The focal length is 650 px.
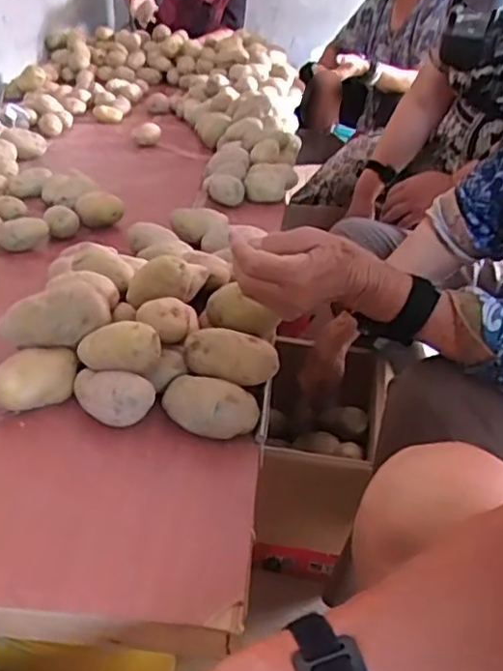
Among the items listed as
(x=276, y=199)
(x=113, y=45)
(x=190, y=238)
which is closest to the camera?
(x=190, y=238)

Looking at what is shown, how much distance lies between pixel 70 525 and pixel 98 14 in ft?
7.912

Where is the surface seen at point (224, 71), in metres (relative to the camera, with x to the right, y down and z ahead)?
(-0.069, -0.664, 1.663)

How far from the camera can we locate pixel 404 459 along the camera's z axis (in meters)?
0.490

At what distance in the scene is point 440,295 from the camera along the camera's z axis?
590 millimetres

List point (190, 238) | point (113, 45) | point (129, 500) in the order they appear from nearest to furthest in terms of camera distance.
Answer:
point (129, 500), point (190, 238), point (113, 45)

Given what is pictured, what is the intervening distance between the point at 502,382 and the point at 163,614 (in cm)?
35.2

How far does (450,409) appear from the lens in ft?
2.007

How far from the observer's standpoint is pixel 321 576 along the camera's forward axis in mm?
960

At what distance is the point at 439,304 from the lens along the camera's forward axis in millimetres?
587

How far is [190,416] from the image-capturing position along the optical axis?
611mm

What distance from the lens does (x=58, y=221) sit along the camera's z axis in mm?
985

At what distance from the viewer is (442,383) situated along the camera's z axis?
0.614m

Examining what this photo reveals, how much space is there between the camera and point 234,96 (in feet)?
4.880

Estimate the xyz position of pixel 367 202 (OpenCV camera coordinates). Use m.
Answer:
(0.252, -0.289, 1.444)

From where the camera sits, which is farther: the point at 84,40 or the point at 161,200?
the point at 84,40

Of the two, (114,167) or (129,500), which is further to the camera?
(114,167)

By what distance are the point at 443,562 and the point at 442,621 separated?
0.030m

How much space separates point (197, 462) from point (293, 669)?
0.260 meters

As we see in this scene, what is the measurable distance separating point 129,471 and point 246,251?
0.218 meters

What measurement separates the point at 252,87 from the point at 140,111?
29.0cm

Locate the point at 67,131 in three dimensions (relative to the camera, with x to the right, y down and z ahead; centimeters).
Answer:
(-42.2, -46.4, 149.2)

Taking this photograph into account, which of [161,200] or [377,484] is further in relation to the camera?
[161,200]
